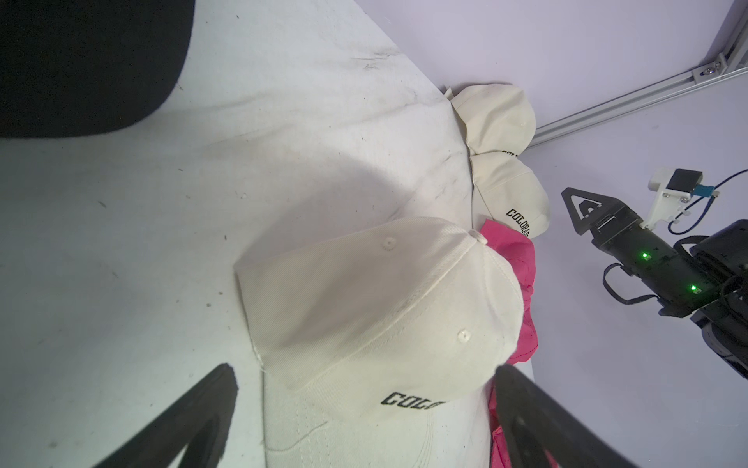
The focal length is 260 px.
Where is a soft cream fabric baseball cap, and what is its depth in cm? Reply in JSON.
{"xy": [385, 312], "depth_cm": 13.2}
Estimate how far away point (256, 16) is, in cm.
18.5
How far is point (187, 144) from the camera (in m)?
0.139
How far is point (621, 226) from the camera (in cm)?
38.7
